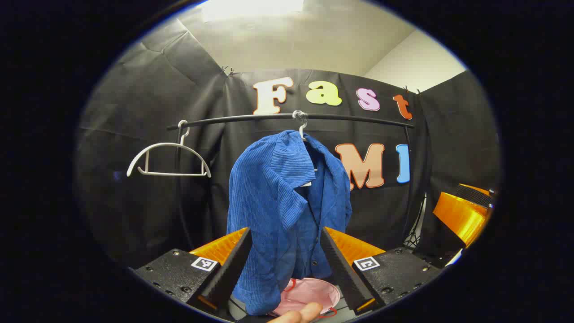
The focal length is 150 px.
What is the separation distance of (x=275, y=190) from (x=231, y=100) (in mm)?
818

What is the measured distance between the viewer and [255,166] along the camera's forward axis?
25.3 centimetres

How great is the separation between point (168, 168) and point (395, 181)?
1.167 m

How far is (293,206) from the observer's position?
0.231 m

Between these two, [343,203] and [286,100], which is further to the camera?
[286,100]

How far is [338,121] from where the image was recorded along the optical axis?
2.439ft

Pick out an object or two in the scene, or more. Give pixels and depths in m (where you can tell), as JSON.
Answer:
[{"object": "blue shirt", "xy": [287, 211], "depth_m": 0.236}, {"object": "black rail", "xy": [358, 119], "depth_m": 0.394}, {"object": "smooth white plastic hanger", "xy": [302, 127]}]

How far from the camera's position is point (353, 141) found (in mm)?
731

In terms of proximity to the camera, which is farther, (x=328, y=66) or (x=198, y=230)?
(x=328, y=66)

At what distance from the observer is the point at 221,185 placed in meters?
0.725

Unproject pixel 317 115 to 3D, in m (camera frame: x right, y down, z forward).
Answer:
(0.089, -0.159, 0.382)

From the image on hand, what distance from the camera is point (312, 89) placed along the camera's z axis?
0.772 m

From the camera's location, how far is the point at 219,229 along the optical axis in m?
0.686

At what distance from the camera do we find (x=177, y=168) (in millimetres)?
323

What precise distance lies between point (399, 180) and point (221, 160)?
108.7 cm

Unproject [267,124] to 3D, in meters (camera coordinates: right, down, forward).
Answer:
(-0.110, -0.250, 0.769)

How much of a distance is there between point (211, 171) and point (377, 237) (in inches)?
42.29

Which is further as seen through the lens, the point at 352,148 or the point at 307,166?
the point at 352,148
